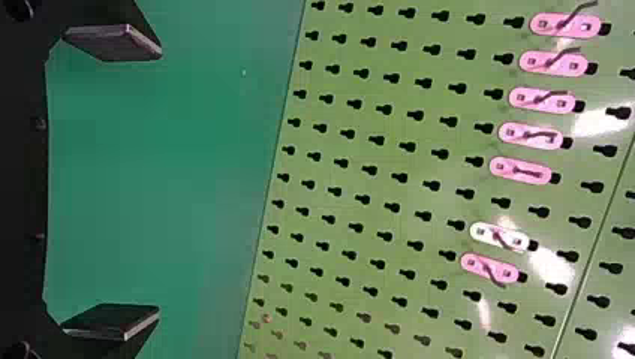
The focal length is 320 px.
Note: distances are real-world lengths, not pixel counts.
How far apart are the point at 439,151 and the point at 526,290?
0.825ft

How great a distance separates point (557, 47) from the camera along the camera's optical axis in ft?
1.492

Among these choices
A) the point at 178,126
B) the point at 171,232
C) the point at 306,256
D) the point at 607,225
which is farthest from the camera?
the point at 306,256

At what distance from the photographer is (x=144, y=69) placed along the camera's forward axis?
310mm

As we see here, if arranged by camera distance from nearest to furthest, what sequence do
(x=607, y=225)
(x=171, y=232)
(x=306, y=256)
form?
1. (x=171, y=232)
2. (x=607, y=225)
3. (x=306, y=256)

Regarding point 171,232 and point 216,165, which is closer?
point 171,232

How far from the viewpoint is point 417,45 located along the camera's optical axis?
51.9cm

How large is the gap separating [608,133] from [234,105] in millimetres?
523

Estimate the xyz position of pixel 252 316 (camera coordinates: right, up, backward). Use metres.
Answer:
(-0.140, -0.282, -0.677)

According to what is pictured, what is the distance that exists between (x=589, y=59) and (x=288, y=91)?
1.510 feet

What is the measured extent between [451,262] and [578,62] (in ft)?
1.125

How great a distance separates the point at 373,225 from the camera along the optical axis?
56.8 cm

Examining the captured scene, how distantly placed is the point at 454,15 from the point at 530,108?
18.3 cm

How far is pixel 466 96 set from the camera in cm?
50.0

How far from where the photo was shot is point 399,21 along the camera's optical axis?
1.721ft

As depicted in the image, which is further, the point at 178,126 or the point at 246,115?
the point at 246,115

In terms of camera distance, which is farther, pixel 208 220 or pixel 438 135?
pixel 438 135

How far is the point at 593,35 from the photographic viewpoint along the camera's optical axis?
0.439 metres

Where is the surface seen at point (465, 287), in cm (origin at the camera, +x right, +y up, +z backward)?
(23.7, -17.2, -52.3)

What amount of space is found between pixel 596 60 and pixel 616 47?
0.082 feet

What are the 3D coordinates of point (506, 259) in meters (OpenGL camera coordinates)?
(0.291, -0.120, -0.498)

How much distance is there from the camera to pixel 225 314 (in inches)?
23.61

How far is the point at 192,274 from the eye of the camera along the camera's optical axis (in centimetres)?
46.9
